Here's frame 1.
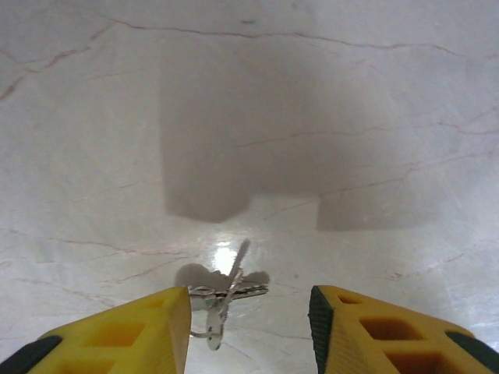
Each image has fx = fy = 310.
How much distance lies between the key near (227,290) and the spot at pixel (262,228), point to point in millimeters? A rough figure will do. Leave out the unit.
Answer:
32
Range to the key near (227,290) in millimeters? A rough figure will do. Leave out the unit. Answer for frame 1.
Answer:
125
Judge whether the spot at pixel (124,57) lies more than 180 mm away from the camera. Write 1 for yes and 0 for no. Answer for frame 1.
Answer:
0
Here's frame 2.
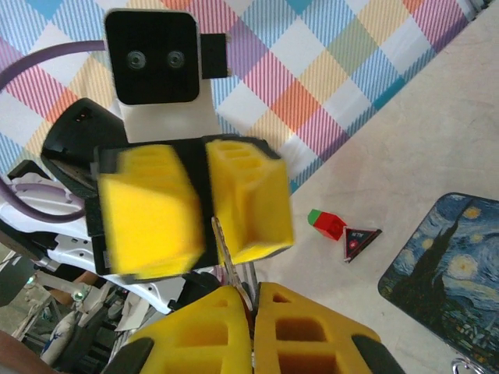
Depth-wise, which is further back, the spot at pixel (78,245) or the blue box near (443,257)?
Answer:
spot at pixel (78,245)
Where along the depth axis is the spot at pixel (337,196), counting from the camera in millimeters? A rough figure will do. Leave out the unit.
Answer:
576
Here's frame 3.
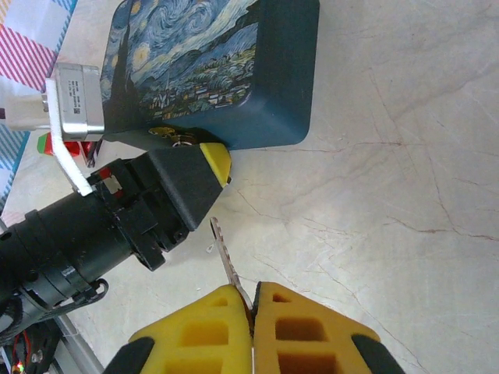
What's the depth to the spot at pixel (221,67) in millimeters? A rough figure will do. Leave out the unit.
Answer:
178
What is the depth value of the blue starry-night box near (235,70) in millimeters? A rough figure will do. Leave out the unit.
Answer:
171
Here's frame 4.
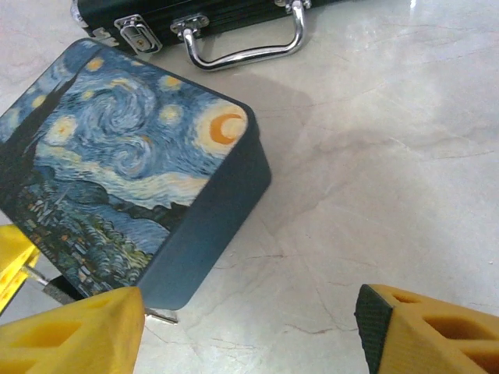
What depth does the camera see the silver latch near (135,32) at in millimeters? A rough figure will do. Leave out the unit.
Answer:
270
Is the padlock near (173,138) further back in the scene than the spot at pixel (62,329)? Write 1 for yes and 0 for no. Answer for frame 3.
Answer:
0
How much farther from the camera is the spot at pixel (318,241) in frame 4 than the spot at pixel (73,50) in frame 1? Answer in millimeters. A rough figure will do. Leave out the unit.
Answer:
110
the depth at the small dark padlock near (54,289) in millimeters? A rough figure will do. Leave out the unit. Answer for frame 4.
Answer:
177
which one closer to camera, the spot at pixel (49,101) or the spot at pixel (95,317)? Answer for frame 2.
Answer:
spot at pixel (49,101)
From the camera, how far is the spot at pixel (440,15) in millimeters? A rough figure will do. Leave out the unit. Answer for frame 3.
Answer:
184
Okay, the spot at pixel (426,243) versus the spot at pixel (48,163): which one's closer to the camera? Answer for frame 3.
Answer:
spot at pixel (426,243)
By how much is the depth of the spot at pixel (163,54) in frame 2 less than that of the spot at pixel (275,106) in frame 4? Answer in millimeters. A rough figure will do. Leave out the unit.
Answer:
101
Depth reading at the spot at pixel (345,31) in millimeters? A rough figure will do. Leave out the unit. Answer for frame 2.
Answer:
653
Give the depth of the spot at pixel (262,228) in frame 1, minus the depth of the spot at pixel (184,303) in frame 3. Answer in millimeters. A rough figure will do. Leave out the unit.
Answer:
-143
